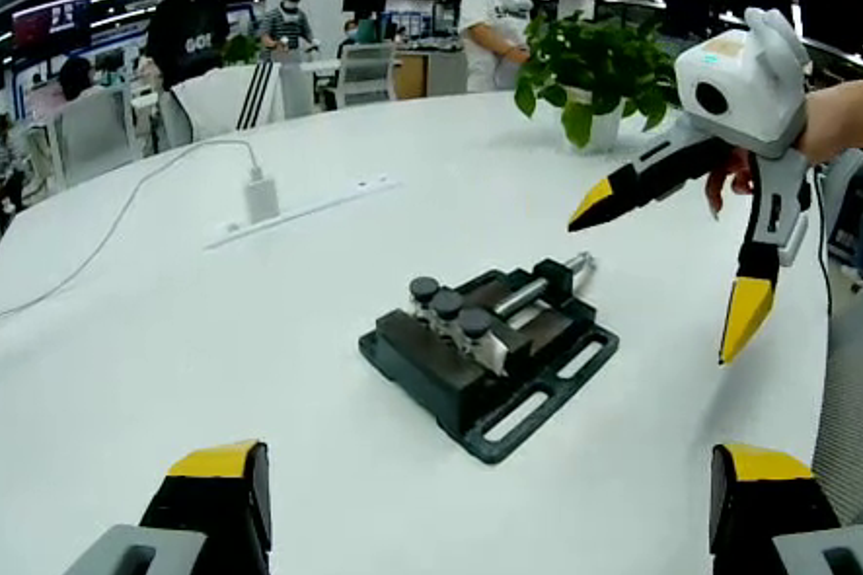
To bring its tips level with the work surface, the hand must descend 9.7cm.
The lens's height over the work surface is 20.9cm.
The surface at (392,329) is 4.3cm above the work surface.
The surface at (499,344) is 4.7cm above the work surface.
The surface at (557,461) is 0.0cm above the work surface.
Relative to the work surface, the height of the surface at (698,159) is 15.1cm.
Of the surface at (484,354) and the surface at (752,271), the surface at (752,271) is higher.
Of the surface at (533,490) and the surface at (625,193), the surface at (625,193) is higher.
